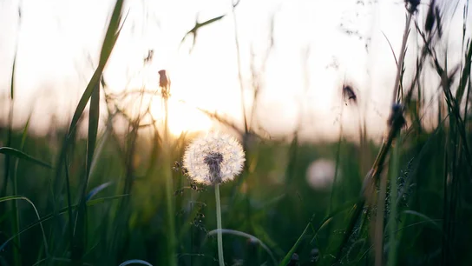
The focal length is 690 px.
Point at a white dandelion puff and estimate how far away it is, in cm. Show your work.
Location: (213, 159)
Opposite edges: (183, 164), (243, 154)
Apparent span = √((243 - 183)² + (164 - 154)²) = 61 px
Physical span ≈ 4.4 cm
Distance = focal length · physical span / apparent span = 690 · 4.4 / 61 = 49.8 cm
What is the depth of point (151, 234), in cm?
57.5
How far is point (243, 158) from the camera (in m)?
0.51
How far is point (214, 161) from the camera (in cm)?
49.4
